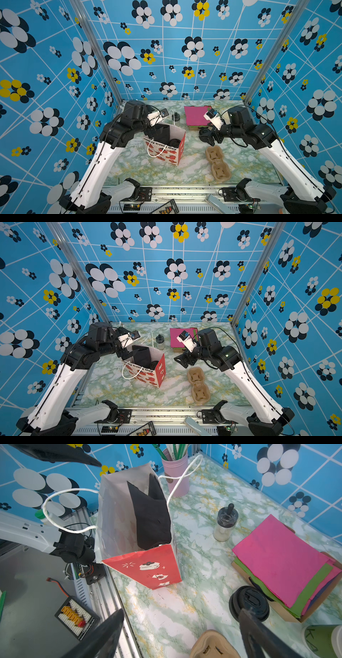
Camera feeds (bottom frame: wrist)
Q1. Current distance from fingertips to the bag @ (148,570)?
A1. I estimate 16.9 cm.

